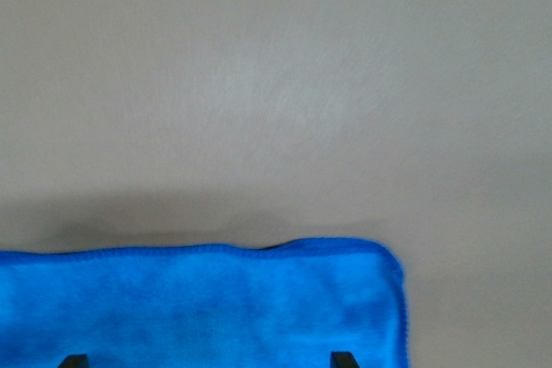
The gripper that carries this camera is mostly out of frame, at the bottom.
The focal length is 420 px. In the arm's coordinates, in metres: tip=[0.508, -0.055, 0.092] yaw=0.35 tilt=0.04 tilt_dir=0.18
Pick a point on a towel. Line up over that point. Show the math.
Towel: at (209, 340)
Going straight down, the gripper lands at: (212, 295)
Offset right in the picture ≈ -0.002 m
Offset up in the picture ≈ -0.028 m
Picture right, in the arm's axes = (cos(yaw), sin(yaw)) = (cos(0.35), sin(0.35)) = (0.939, 0.343)
Picture up, in the arm's axes = (-sin(yaw), cos(yaw)) = (-0.343, 0.939)
Move = offset right × picture right + offset up × picture up = -0.002 × (0.939, 0.343) + (-0.028) × (-0.343, 0.939) = (0.008, -0.027) m
Target = tip + move = (0.508, -0.055) + (0.008, -0.027) = (0.516, -0.082) m
Distance to move = √(0.008² + (-0.027)²) = 0.028 m
Lined up to begin with (within 0.02 m)? 0.028 ≥ 0.02, so no
